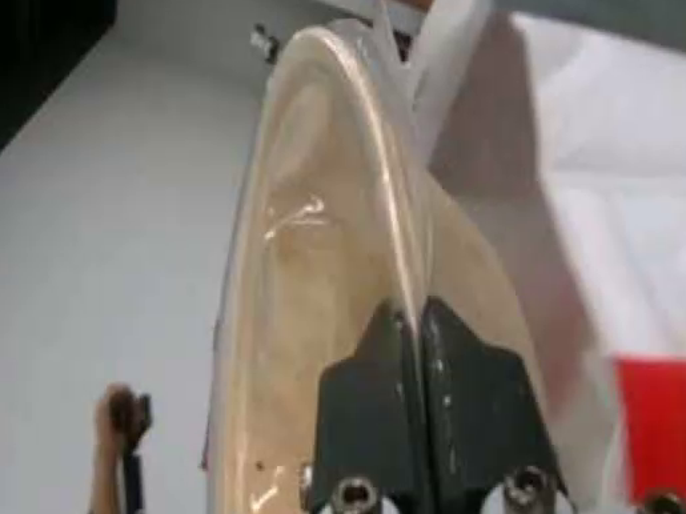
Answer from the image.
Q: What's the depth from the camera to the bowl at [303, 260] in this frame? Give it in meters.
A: 0.195 meters.
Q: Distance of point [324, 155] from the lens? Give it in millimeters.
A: 188 millimeters.
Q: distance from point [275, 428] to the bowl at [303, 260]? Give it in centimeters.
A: 4.0 centimeters.
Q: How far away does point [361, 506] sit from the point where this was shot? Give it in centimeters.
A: 9.5 centimeters.
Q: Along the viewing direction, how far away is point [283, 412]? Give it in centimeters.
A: 19.9 centimeters.
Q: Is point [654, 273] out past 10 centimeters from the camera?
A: Yes.
